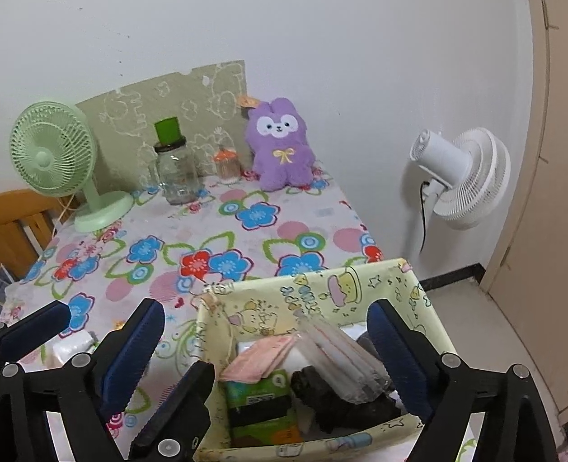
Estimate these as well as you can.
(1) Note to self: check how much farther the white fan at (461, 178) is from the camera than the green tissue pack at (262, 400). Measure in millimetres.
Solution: 406
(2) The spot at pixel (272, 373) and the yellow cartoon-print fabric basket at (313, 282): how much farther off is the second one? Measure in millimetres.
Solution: 42
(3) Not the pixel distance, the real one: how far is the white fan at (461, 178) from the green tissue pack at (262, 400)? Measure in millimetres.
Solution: 675
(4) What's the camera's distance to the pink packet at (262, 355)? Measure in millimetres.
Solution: 221
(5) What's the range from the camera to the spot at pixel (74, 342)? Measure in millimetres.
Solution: 269
